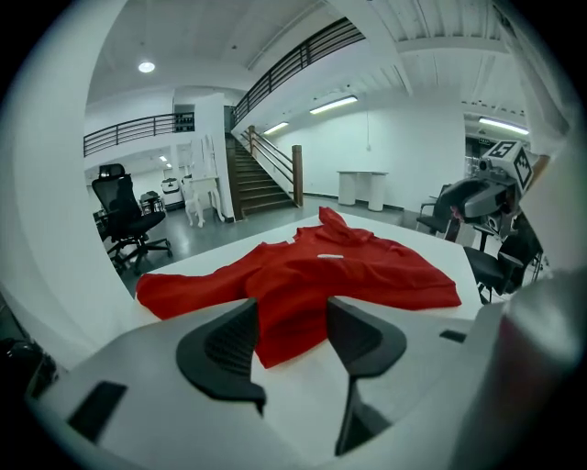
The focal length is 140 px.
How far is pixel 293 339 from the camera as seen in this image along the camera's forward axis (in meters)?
0.146

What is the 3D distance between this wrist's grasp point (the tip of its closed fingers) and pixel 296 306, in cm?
6.5

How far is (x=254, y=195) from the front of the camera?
2777 mm

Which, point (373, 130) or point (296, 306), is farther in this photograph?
point (373, 130)

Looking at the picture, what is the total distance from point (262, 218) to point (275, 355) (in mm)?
2259

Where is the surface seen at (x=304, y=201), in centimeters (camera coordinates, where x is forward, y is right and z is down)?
(351.4, 34.4, -81.2)

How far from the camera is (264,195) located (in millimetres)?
2834

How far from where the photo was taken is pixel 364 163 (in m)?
2.789

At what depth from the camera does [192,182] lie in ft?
5.779

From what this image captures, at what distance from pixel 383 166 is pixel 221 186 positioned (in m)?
3.207

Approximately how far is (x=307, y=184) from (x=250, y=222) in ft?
9.291

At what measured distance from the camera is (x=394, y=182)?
241.6 centimetres

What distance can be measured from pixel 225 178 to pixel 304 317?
2255mm

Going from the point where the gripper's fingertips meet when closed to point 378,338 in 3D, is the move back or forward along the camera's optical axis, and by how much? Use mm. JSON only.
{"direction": "back", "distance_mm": 63}

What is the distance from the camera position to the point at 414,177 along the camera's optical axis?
6.855ft

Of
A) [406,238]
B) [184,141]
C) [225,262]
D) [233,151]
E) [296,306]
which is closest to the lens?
[296,306]

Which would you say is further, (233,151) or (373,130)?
(373,130)

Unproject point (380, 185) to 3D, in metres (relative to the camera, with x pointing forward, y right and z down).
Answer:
(2.315, 1.694, -0.900)

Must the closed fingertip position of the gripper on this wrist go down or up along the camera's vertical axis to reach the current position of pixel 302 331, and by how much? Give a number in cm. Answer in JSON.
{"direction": "down", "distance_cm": 7.2}

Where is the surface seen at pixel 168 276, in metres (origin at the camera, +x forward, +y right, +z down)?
(0.216, -0.247, 0.088)

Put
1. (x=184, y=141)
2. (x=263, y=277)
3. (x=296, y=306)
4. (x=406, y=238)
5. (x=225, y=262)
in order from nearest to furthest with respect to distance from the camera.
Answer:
(x=296, y=306) < (x=263, y=277) < (x=225, y=262) < (x=406, y=238) < (x=184, y=141)

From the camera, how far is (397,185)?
2.398 meters

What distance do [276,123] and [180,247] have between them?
476.6 centimetres

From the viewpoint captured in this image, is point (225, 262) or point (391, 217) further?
point (391, 217)

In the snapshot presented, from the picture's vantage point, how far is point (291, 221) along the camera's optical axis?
2129 mm

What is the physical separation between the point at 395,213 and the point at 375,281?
9.736 ft

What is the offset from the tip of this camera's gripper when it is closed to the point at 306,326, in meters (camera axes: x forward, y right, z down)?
(0.047, 0.011, 0.067)
